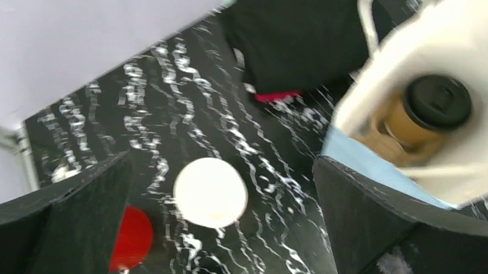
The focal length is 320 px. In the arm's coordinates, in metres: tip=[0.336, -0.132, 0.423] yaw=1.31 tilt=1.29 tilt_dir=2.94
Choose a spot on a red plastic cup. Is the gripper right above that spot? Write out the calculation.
Red plastic cup: pixel (133, 245)
Spot straight below the gripper: (272, 234)
Error right in the image ≈ -0.213 m
Error up in the image ≈ -0.021 m
Image right, in the arm's axes = (cos(yaw), sin(yaw)) = (cos(1.31), sin(1.31)) = (0.258, 0.966)
Image up, in the arm's axes = (-sin(yaw), cos(yaw)) = (-0.966, 0.258)
Move = error right × image right + error up × image up = -0.213 × (0.258, 0.966) + (-0.021) × (-0.966, 0.258) = (-0.035, -0.211) m
Goal = tip + move = (0.336, -0.132) + (-0.035, -0.211) = (0.301, -0.343) m
Length of the move = √((-0.035)² + (-0.211)²) = 0.214 m
Lined up (within 0.02 m)? 0.214 ≥ 0.02, so no
